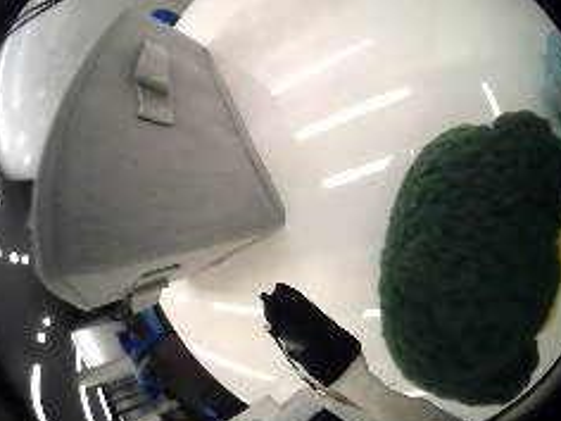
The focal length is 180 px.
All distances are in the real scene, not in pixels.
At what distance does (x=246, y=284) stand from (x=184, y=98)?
195mm

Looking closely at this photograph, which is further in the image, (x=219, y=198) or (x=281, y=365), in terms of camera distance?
(x=281, y=365)

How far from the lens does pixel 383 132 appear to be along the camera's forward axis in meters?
0.110

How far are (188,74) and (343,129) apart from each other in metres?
0.163

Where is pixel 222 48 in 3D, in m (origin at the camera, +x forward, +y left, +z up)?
(0.195, 0.090, 0.239)

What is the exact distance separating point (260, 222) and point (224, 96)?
157mm

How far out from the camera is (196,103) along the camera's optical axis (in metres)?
0.131

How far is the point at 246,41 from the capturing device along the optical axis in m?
0.171

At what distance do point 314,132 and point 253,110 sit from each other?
78 millimetres

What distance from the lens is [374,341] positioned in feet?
0.399

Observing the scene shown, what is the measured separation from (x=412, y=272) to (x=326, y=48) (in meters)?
0.187

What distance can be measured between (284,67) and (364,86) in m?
0.087

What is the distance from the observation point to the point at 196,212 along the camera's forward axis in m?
0.090

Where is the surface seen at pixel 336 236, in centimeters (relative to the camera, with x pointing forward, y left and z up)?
(13.6, -4.4, -2.1)

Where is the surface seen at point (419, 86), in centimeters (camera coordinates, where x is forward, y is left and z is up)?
(9.0, -10.3, 9.1)

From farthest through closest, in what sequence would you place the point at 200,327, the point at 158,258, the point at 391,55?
the point at 200,327 → the point at 391,55 → the point at 158,258

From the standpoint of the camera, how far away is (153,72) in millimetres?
91

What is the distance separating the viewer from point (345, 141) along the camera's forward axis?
0.126m

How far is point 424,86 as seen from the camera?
0.088 metres

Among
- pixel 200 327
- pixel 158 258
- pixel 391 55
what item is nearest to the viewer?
pixel 158 258

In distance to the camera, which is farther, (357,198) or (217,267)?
(217,267)

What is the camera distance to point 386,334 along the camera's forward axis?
6.2 cm
